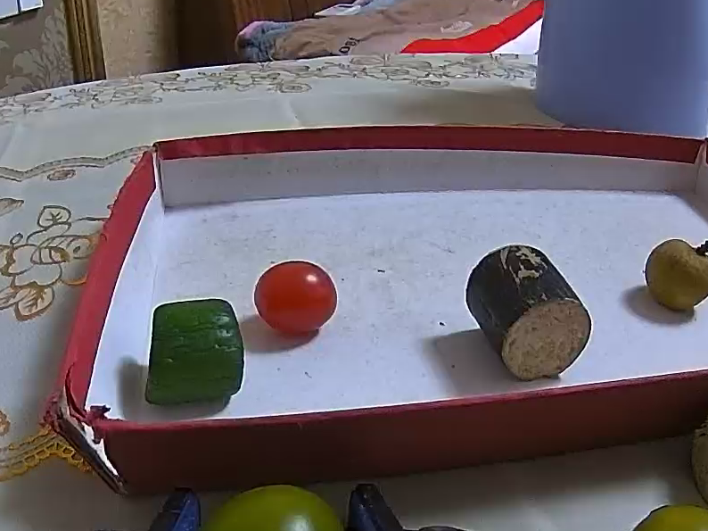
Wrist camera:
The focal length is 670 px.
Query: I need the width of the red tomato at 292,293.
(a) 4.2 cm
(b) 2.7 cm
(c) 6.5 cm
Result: b
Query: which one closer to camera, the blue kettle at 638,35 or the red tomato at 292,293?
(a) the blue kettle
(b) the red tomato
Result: b
